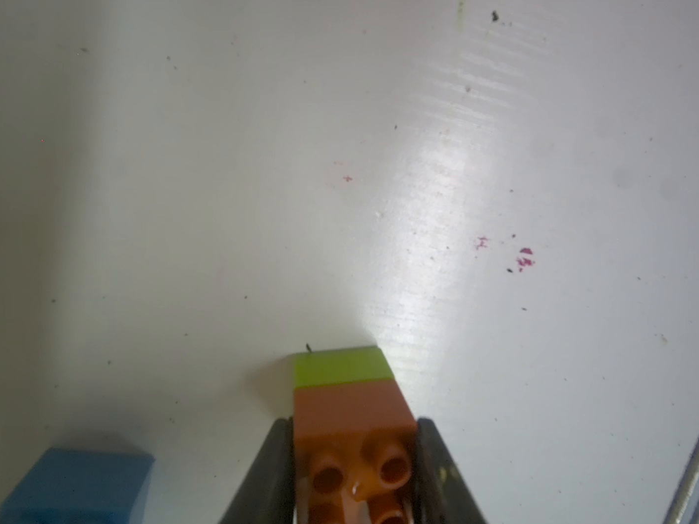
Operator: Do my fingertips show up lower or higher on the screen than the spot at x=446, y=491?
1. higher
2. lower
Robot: 1. higher
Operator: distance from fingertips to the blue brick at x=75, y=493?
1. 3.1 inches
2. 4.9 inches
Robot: 1. 3.1 inches
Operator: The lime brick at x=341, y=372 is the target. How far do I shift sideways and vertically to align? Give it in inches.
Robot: left by 0.2 inches, then up by 0.4 inches
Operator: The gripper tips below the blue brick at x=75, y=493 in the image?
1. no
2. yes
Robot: 1. no
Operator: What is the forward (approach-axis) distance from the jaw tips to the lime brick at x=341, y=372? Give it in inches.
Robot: 0.5 inches
